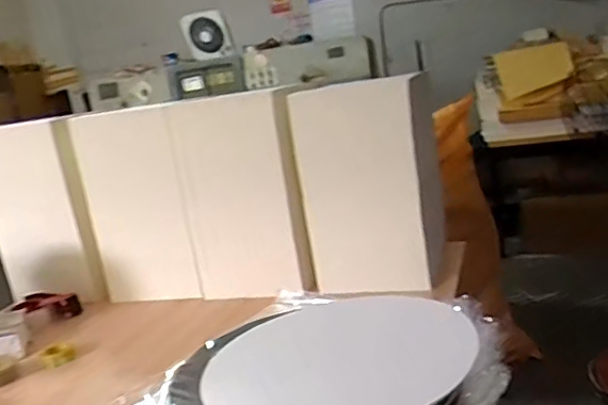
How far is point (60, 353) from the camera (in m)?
1.224
